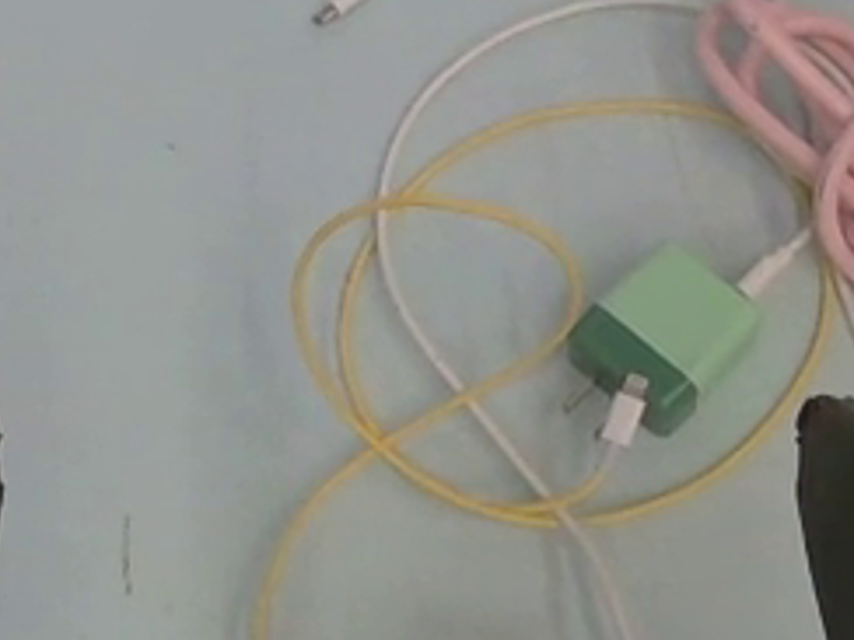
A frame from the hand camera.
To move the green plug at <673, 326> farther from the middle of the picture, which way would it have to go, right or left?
right

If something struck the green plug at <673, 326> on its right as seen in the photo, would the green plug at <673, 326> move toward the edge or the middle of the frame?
the middle

